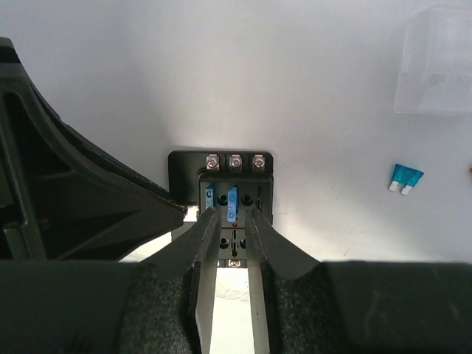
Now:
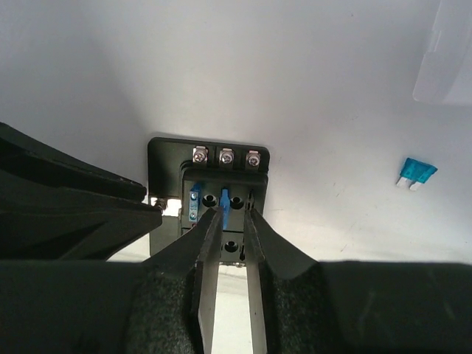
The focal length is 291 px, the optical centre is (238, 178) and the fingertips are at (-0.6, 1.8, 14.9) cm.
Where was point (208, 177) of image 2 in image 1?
[221, 178]
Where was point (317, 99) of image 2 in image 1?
[313, 111]
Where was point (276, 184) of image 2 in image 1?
[281, 188]
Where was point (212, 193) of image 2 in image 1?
[225, 193]
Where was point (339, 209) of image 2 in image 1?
[339, 212]
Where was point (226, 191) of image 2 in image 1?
[236, 189]
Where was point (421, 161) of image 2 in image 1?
[408, 166]
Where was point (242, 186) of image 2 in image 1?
[251, 184]
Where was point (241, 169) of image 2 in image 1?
[249, 172]
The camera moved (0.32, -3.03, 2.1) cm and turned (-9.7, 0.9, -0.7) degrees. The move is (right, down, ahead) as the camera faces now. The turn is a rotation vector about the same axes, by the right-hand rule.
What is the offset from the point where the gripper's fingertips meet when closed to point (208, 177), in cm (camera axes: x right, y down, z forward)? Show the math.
In image 1: (221, 178)
Lens distortion: small
Without the rotation = (221, 178) rotated by (9.7, -0.9, 0.7) degrees = (216, 128)
Shift in y = 128 - 177 = -49 px
Pixels from centre = 128 - 178 = -50 px
Depth = (focal length · move down - pixels from centre · move ahead) / shift = (291 · (-3.03) - (-50) · 2.1) / (-49) = (-881.73 - (-105)) / (-49) = -776.73 / (-49) = 15.9 cm
Right of the camera = (x - centre x) · depth / focal length = (208 - 238) · 15.9 / 291 = -1.6 cm
Down from the camera = (y - centre y) · depth / focal length = (177 - 178) · 15.9 / 291 = -0.1 cm
Offset = (right, down, depth) - fingertips = (-1.6, -0.1, 15.9) - (-0.6, 1.8, 14.9) = (-1.0, -1.9, 1.0) cm
Between the fingers? no
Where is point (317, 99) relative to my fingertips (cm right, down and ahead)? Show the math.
In image 1: (313, 111)
Lens distortion: small
Without the rotation = (313, 111) rotated by (9.7, -0.9, 0.7) degrees = (313, 58)
Shift in y = 58 - 99 = -41 px
Pixels from centre = 58 - 178 = -120 px
Depth = (focal length · move down - pixels from centre · move ahead) / shift = (291 · (-3.03) - (-120) · 2.1) / (-41) = (-881.73 - (-252)) / (-41) = -629.73 / (-41) = 15.4 cm
Right of the camera = (x - centre x) · depth / focal length = (317 - 238) · 15.4 / 291 = 4.2 cm
Down from the camera = (y - centre y) · depth / focal length = (99 - 178) · 15.4 / 291 = -4.2 cm
Offset = (right, down, depth) - fingertips = (4.2, -4.2, 15.4) - (-0.6, 1.8, 14.9) = (4.8, -6.0, 0.5) cm
Between the fingers? no
